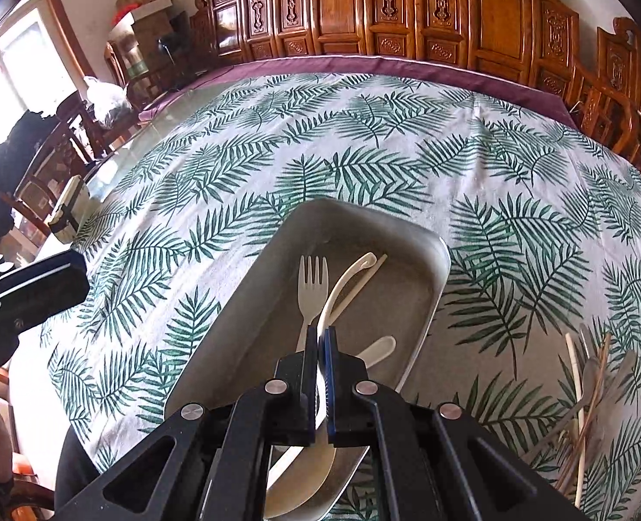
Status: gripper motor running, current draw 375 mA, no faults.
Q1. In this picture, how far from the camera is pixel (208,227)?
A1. 11.5 inches

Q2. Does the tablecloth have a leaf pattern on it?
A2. Yes, the tablecloth is printed with green leaves.

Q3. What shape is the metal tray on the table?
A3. Rectangular with rounded corners

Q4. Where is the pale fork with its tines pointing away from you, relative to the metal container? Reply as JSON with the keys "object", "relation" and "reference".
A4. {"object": "fork", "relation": "in", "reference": "metal tray"}

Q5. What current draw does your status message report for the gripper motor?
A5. 375 mA

